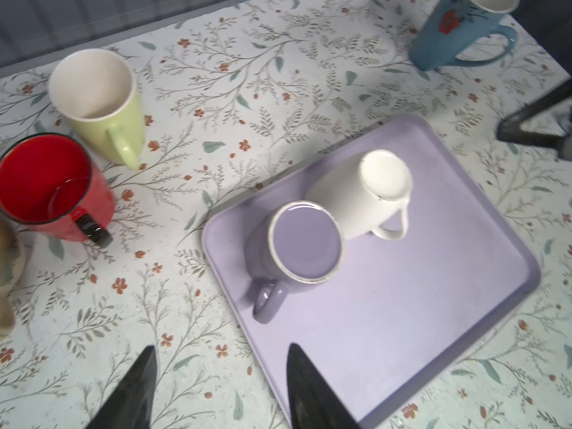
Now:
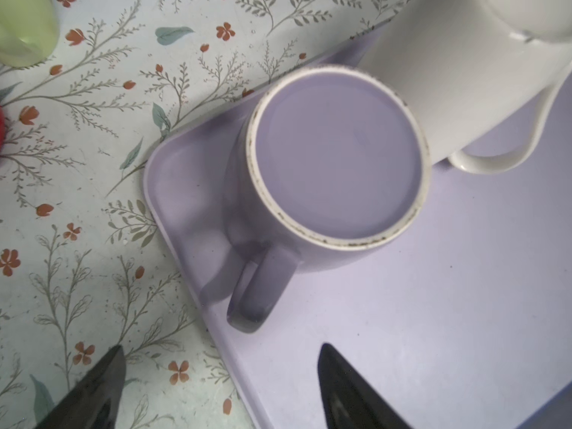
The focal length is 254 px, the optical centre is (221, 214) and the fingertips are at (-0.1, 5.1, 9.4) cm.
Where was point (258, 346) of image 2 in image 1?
[267, 336]
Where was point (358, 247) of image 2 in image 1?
[315, 282]
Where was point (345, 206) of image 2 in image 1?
[309, 264]
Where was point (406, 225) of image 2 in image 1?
[334, 273]
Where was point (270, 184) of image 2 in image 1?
[279, 254]
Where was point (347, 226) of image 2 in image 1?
[310, 272]
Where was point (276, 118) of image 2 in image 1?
[281, 225]
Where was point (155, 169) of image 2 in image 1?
[206, 232]
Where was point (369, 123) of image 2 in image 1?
[320, 228]
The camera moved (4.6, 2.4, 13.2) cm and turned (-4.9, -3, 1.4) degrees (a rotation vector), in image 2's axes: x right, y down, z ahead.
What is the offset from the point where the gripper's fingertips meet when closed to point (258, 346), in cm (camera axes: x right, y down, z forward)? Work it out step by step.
Same point in image 1: (267, 336)
Lens distortion: small, but non-square pixels can throw off triangulation
Estimated depth ≈ 16.3 cm
Right of the camera ≈ 2.4 cm
Down from the camera ≈ 7.9 cm
From the fingertips = (right, down, depth) - fingertips = (2.4, 7.9, 16.3) - (-0.1, 5.1, 9.4) = (2.5, 2.8, 6.9) cm
Between the fingers? no
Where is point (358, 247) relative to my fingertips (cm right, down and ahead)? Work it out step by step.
Same point in image 1: (315, 282)
Lens distortion: small
Corrected for the turn = (315, 282) rotated by (4.9, 3, -1.4) degrees = (330, 258)
Shift in x = 330 - 358 = -28 px
Pixels from centre = 330 - 221 = 109 px
Depth = (focal length × move right - pixels from centre × move ahead) / shift = (254 × 4.6 - 109 × 13.2) / (-28) = (1168.4 - 1438.8) / (-28) = -270.4 / (-28) = 9.7 cm
Right of the camera = (x - centre x) × depth / focal length = (358 - 221) × 9.7 / 254 = 5.2 cm
Down from the camera = (y - centre y) × depth / focal length = (247 - 214) × 9.7 / 254 = 1.3 cm
From the fingertips = (right, down, depth) - fingertips = (5.2, 1.3, 9.7) - (-0.1, 5.1, 9.4) = (5.3, -3.8, 0.3) cm
Between the fingers? no
